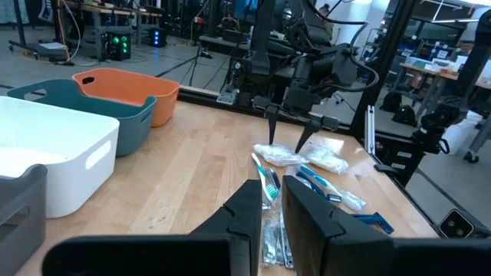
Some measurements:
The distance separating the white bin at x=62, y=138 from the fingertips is 0.40 m.
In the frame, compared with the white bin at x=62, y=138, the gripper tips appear lower.
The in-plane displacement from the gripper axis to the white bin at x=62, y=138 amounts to 0.30 m to the left and 0.07 m down.
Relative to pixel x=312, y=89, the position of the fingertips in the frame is lower.
